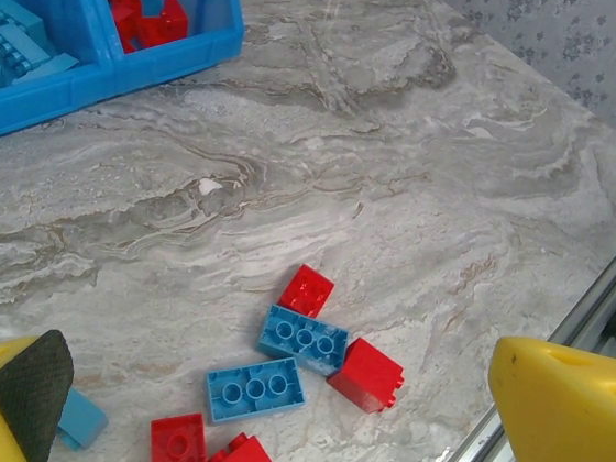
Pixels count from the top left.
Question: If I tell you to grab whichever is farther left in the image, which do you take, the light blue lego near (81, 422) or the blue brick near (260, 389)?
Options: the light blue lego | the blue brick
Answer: the light blue lego

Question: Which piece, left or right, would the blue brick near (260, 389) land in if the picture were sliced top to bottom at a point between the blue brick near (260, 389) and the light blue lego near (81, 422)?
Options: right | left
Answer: right

